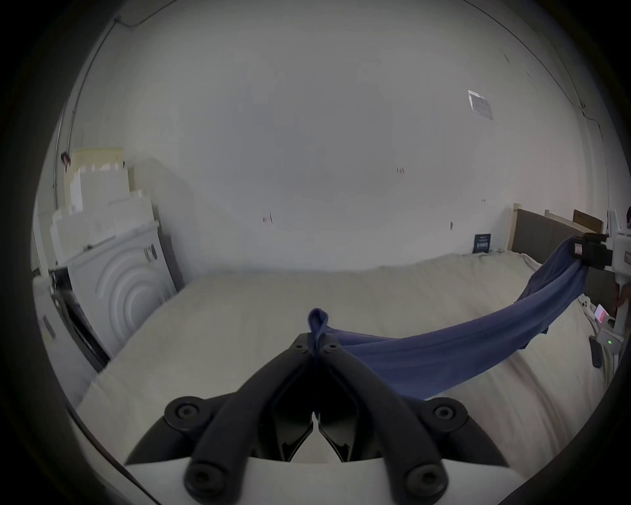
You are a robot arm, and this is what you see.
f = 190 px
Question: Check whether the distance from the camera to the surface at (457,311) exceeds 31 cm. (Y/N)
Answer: Y.

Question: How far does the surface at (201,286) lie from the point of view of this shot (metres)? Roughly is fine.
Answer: 0.75 m.

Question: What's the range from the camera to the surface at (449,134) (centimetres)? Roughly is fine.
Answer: 69 cm.

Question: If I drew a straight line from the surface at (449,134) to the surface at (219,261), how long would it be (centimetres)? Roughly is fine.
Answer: 142 cm.

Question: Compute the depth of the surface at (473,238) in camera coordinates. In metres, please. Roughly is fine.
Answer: 0.88 m.

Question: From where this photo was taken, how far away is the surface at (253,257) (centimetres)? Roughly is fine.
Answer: 92 cm.

